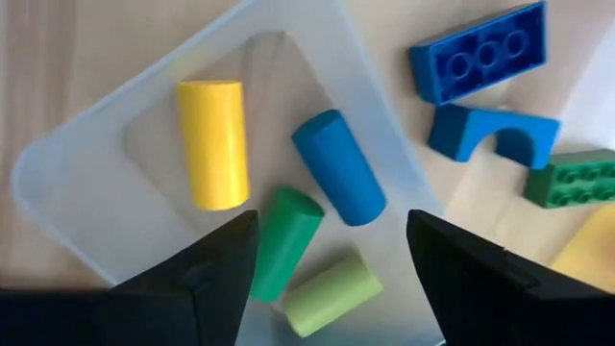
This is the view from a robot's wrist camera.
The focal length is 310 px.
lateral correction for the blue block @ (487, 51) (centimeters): right by 8.4
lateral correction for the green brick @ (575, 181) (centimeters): right by 16.4
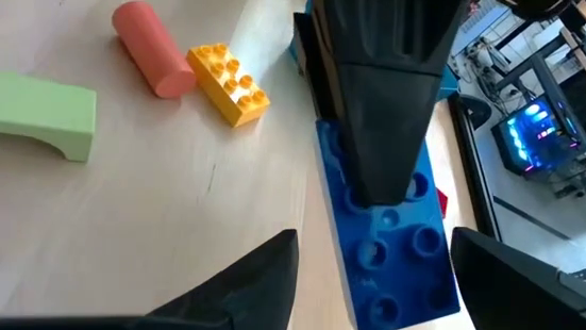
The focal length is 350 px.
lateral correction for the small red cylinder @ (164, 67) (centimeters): left by 12.7
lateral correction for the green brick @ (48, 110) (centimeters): left by 15.3
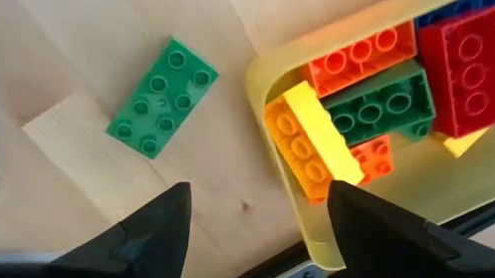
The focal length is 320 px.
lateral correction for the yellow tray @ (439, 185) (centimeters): right by 13.3
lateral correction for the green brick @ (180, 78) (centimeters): left by 3.6
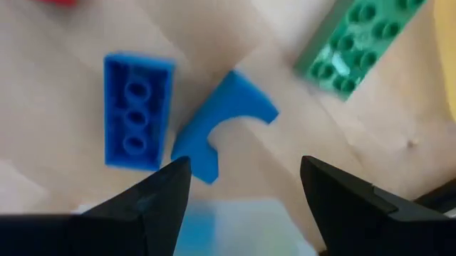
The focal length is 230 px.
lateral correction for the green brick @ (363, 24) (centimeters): right by 5.8
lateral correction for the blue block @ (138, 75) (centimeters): left by 5.7
